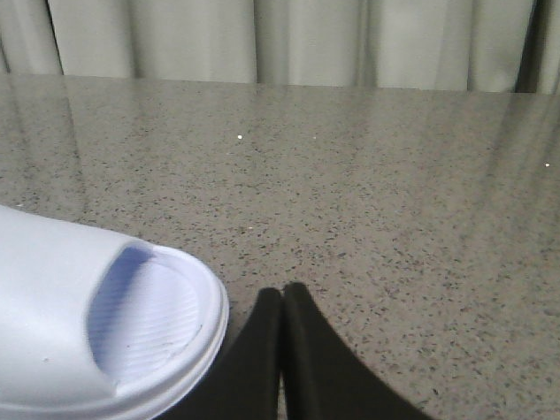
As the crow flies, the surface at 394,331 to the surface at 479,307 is 0.050 m.
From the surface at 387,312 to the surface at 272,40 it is 0.457 m.
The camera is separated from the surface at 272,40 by 0.574 m.
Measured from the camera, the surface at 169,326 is 0.179 m away.
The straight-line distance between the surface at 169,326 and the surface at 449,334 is 0.128 m.
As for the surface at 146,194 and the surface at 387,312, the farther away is the surface at 146,194.
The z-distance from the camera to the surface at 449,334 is 0.205 m.
